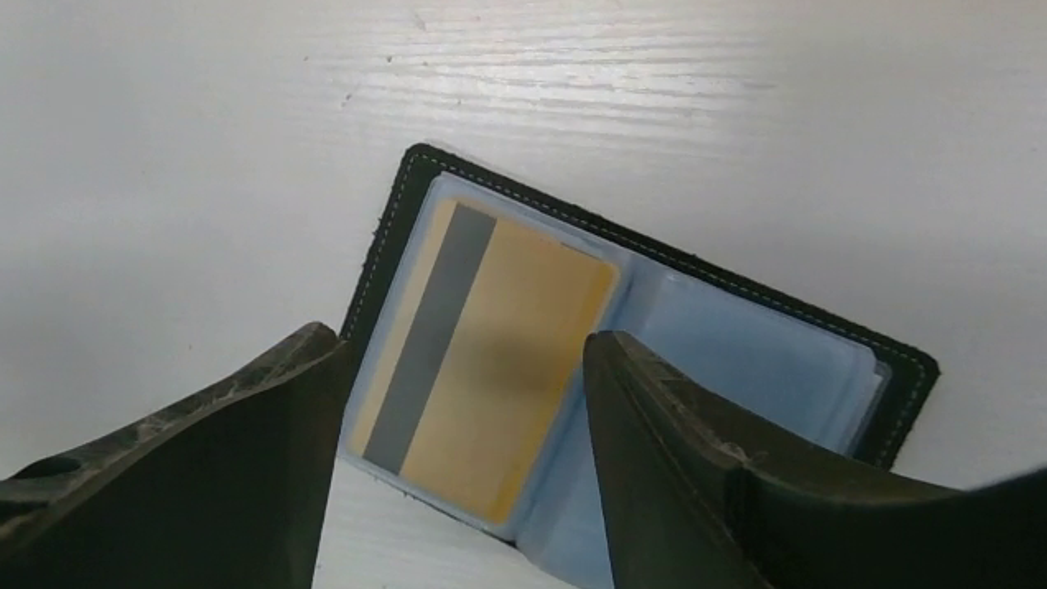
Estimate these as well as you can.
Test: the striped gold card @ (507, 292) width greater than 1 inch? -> yep
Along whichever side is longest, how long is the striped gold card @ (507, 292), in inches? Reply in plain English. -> About 3.4 inches, I think.
